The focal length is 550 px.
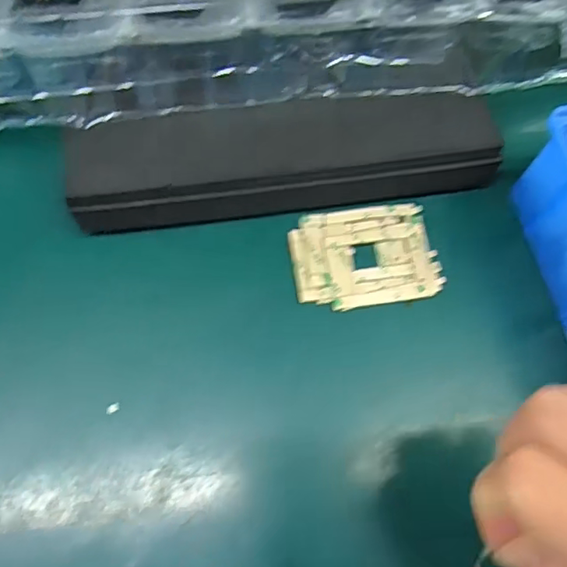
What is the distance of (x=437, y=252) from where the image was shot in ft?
0.953

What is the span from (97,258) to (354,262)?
131 millimetres

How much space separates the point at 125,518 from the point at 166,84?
0.205m

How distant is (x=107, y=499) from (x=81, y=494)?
1.2cm

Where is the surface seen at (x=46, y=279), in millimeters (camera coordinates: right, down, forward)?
(-118, -2, 277)

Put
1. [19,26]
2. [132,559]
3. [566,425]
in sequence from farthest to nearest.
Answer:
1. [19,26]
2. [132,559]
3. [566,425]

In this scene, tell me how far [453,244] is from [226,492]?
0.170 metres

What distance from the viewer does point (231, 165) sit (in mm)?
271

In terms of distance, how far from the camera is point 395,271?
287 millimetres

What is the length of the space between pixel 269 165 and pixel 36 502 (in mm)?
187

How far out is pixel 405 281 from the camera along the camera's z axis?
0.285 m

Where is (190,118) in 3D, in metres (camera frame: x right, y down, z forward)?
(-0.047, -0.083, 0.281)

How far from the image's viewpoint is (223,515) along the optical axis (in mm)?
245

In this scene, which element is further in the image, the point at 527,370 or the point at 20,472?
the point at 527,370

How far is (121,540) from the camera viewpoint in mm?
238

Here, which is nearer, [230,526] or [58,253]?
[230,526]

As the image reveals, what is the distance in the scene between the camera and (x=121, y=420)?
0.258m

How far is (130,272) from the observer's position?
278 millimetres

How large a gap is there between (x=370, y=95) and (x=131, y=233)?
0.468 feet

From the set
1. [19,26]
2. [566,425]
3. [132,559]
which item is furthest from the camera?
[19,26]

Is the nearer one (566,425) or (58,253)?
(566,425)

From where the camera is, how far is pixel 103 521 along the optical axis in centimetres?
24.2

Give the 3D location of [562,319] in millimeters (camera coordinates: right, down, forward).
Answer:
(139, 18, 277)
